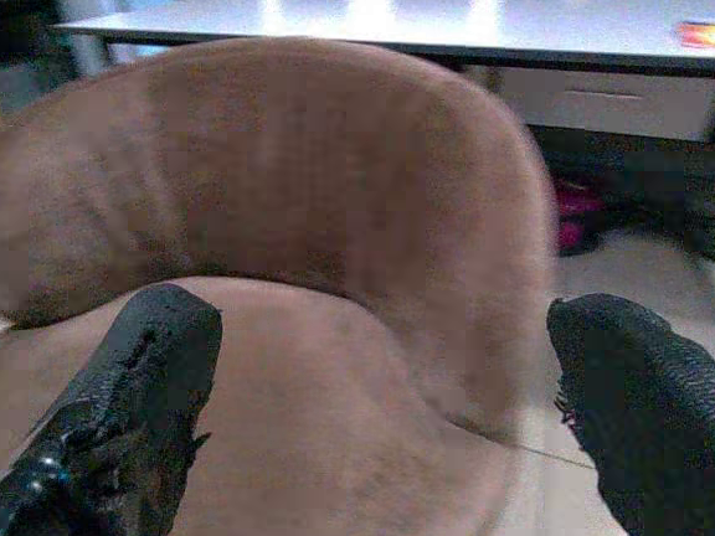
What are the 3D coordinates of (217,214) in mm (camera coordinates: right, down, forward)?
(-228, -87, 813)

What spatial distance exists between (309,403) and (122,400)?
565 millimetres

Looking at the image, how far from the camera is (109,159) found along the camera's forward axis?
77.0cm

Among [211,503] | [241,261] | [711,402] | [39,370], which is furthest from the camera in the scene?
[241,261]

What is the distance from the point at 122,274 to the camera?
0.824m

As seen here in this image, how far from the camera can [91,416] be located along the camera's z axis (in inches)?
2.49

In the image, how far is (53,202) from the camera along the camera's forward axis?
2.405 ft

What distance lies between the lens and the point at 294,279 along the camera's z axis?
0.834 m

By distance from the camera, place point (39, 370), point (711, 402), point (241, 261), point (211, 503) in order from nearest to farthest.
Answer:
point (711, 402) < point (211, 503) < point (39, 370) < point (241, 261)

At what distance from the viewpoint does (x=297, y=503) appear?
510 mm

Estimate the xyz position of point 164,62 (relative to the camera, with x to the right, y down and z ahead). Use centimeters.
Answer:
(-31.5, -33.5, 80.8)

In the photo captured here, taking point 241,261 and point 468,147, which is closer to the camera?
point 468,147

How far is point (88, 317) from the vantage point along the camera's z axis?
782 mm

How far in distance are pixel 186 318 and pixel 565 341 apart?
0.249 ft

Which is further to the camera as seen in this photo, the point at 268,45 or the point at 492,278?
the point at 268,45

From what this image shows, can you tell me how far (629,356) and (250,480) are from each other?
0.515 metres

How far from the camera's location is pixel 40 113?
744 millimetres

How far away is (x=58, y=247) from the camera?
29.35 inches

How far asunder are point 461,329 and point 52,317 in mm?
628

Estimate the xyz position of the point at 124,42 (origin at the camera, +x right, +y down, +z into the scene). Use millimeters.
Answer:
(-479, -463, 1017)

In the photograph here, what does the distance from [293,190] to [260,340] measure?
23.5 cm

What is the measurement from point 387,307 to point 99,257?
1.526ft

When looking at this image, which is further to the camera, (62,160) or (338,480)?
(62,160)
